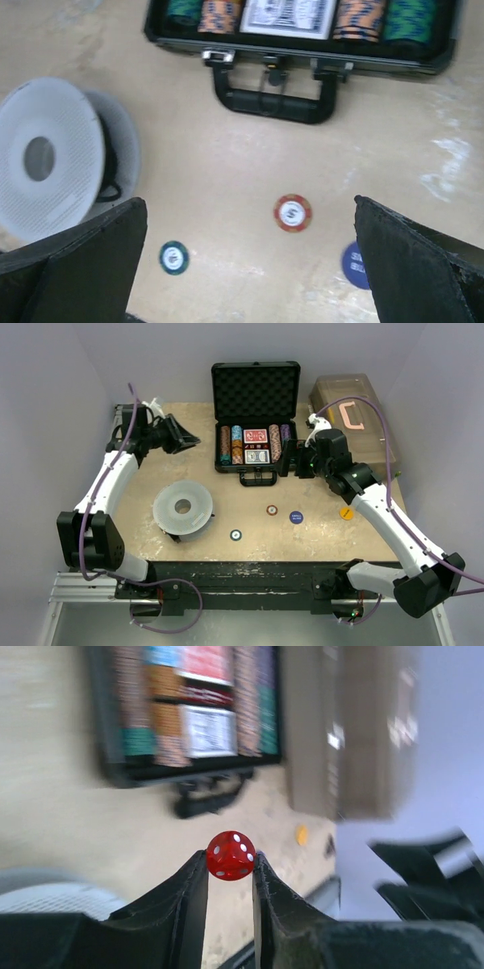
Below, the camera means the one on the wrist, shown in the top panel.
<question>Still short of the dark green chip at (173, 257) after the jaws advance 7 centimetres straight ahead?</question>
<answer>Yep.</answer>
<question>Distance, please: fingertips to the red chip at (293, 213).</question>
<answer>Around 23 centimetres to the red chip at (293, 213).</answer>
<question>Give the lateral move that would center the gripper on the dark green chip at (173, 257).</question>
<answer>9 centimetres left, roughly.</answer>
